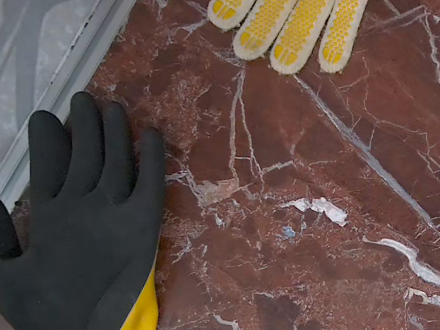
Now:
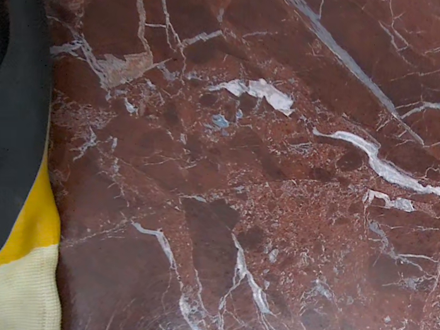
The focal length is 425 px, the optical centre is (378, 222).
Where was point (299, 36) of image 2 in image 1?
[352, 163]
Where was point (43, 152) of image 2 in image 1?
[153, 259]
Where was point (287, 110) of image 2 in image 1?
[342, 222]
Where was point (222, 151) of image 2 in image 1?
[289, 255]
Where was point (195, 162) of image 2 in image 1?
[266, 265]
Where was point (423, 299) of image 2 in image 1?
out of view
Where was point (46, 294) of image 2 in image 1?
out of view
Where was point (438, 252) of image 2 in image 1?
out of view
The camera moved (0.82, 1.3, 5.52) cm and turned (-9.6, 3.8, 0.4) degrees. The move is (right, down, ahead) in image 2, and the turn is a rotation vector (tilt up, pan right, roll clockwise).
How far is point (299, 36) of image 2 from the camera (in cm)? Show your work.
Same point in image 1: (352, 163)
Lens distortion: small, but non-square pixels can throw off triangulation
Depth by eye ≈ 28.6 cm
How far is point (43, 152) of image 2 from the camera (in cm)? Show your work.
Same point in image 1: (153, 259)
Lens distortion: small
Corrected for the turn = (153, 259) rotated by (9.6, -3.8, -0.4) degrees = (116, 189)
Parallax in x = 116 - 43 = 73 px
Pixels from centre = 116 - 378 = -262 px
Depth = (focal length · move right - pixels from centre · move ahead) / parallax = (425 · 0.82 - (-262) · 5.52) / 73 = (348.5 - (-1446.24)) / 73 = 1794.74 / 73 = 24.6 cm
